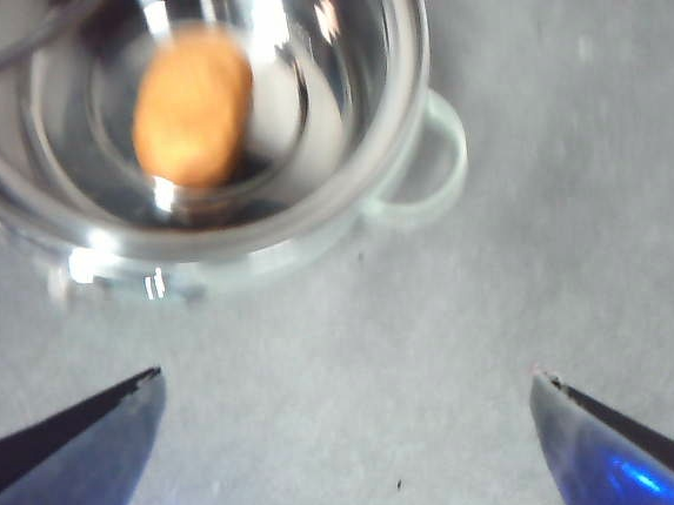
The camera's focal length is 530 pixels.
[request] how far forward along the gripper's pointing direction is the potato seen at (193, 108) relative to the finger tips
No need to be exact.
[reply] Roughly 8 in
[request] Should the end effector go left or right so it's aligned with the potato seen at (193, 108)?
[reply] Left
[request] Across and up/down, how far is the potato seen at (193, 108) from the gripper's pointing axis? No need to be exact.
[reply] Left 4 in, up 2 in
